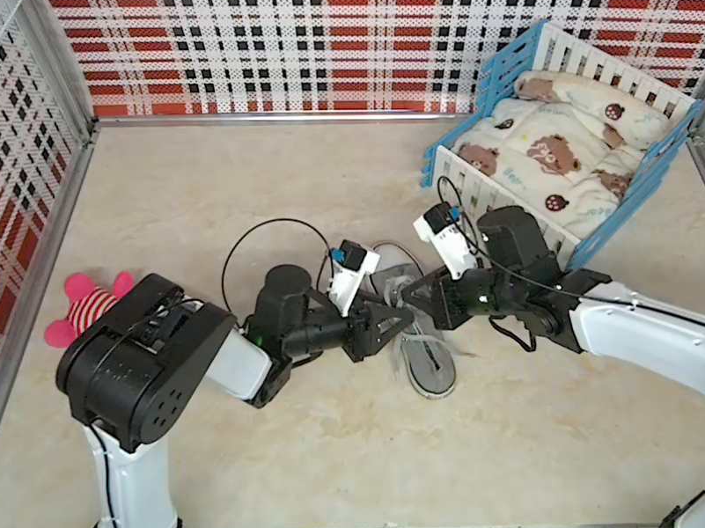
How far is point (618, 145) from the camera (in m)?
1.067
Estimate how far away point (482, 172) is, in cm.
103.4
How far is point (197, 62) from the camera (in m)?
1.214
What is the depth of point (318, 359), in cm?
85.6
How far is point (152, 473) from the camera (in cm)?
58.9
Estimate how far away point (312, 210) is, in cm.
110.0
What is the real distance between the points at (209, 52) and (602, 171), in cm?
72.0
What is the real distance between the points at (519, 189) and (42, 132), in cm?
83.4
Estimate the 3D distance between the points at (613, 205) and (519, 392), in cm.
31.8
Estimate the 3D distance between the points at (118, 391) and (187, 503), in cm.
40.4
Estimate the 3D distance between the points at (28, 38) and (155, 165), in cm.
29.2
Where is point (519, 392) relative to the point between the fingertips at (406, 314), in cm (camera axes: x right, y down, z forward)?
15.8, 10.9, 0.1
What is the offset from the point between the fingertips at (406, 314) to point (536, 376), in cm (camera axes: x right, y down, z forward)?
18.7, 9.2, 1.9
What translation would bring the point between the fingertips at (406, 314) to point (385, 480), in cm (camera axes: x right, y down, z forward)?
-3.2, 19.9, -6.8
